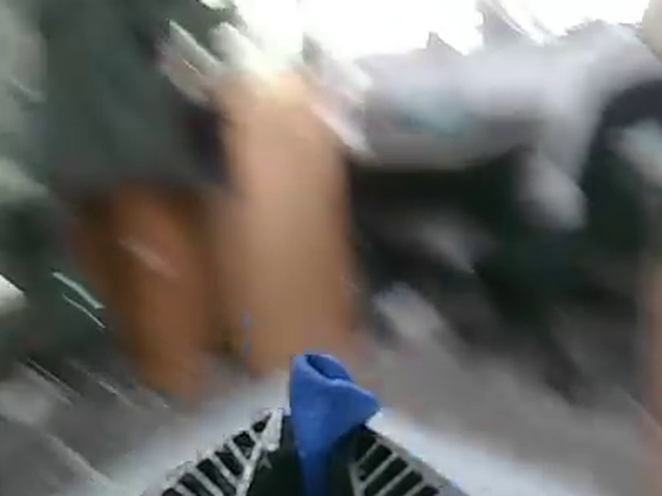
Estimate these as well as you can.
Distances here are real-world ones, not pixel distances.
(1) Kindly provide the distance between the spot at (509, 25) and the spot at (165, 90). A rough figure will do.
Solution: 3 feet.
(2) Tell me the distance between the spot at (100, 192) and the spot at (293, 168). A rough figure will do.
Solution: 2 feet.
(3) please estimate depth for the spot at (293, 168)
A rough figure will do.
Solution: 7 feet.
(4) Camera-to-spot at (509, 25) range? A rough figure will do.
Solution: 7 feet.
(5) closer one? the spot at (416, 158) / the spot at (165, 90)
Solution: The spot at (165, 90).
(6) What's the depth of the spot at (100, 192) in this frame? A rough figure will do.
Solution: 7 feet.
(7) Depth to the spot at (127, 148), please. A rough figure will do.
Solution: 7 feet.
